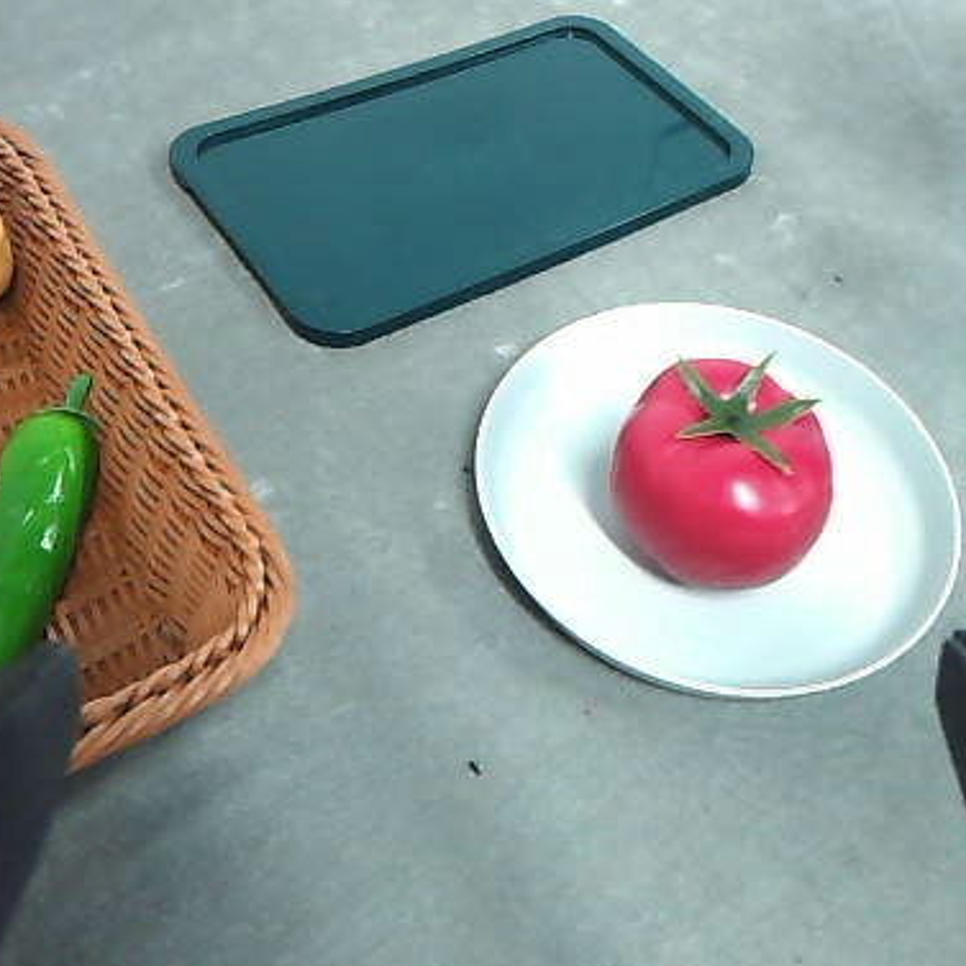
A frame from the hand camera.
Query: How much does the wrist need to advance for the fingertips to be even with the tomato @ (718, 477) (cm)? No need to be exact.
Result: About 27 cm along the axis.
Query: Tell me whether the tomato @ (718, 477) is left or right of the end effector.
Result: Right, I think.
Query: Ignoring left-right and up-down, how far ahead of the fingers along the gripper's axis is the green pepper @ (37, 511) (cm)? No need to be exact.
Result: Approximately 24 cm.
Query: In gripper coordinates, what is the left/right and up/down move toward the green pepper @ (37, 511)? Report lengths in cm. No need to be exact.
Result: Go 16 cm to the left and 10 cm down.
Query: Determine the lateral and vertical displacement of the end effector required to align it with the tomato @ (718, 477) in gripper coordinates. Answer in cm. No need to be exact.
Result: The in-plane displacement from the gripper axis to the tomato @ (718, 477) amounts to 7 cm to the right and 10 cm down.
